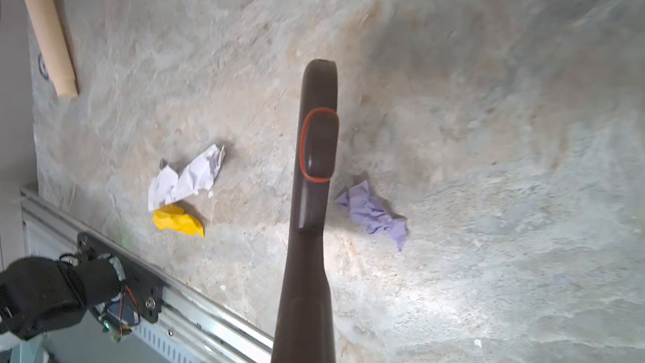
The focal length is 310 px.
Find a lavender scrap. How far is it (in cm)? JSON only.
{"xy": [373, 213], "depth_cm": 28.0}
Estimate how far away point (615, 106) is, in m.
0.193
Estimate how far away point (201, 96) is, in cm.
35.0
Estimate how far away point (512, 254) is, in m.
0.234
